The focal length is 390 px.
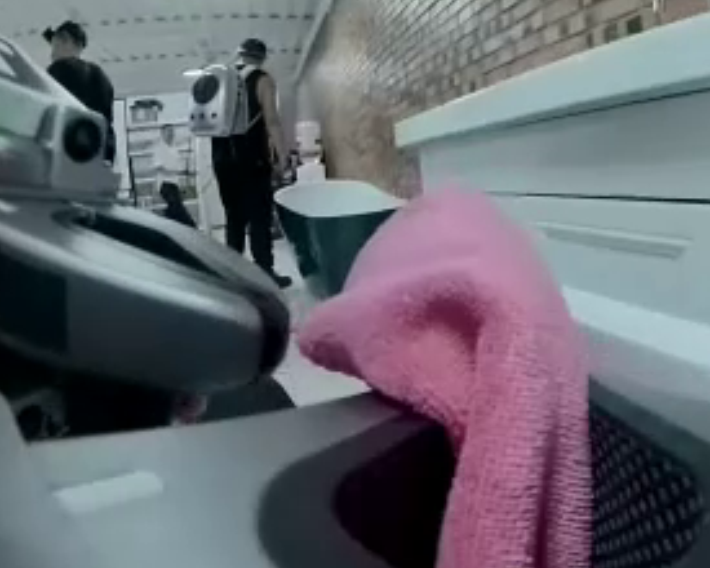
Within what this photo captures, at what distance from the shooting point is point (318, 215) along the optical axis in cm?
216.7

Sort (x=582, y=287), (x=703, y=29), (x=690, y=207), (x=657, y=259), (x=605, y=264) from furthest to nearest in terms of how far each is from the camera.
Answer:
(x=582, y=287) > (x=605, y=264) > (x=657, y=259) > (x=690, y=207) > (x=703, y=29)

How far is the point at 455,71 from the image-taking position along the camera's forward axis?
1450 millimetres

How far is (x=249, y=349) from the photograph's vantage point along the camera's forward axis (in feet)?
0.34

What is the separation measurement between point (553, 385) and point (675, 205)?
301 mm

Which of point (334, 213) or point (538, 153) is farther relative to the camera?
point (334, 213)

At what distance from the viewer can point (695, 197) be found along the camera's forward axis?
228mm

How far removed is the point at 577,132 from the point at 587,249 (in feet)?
0.44

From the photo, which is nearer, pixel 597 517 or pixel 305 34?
pixel 597 517

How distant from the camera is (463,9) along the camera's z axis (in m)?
1.28

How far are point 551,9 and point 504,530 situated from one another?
1.22 meters

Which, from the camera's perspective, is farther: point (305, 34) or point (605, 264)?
point (305, 34)

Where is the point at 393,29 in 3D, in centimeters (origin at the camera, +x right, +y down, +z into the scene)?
(12.6, -147.8, 204.4)

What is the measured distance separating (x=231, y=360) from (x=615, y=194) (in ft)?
1.20

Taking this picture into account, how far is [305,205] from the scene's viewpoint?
2.44 m

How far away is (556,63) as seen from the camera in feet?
0.98

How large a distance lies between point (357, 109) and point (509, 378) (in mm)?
3399

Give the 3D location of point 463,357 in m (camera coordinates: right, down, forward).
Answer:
(0.020, 0.015, 0.077)

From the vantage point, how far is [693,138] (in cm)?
21.1

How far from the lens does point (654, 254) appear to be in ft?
0.94

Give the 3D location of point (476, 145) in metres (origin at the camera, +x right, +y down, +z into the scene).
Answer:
(0.176, -0.210, 0.556)

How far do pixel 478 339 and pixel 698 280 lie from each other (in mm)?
308

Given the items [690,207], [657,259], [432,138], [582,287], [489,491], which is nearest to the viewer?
[489,491]
